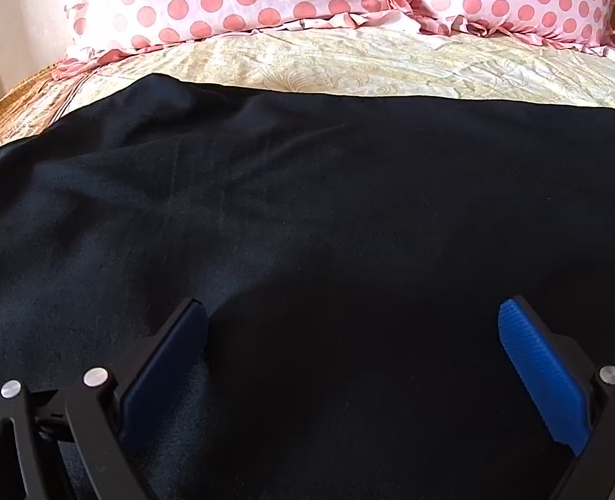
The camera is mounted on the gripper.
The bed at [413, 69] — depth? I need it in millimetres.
285 mm
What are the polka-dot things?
They appear to be pillows with ruffled edges.
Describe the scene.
A large black cloth is spread out in front of two gripper fingers with blue pads. Behind it is a pale yellow patterned bedsheet, with pink polka-dot pillows along the top of the view. Nothing is resting on the black cloth.
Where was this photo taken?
It appears to have been taken over a bed.
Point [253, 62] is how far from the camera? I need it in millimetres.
304 mm
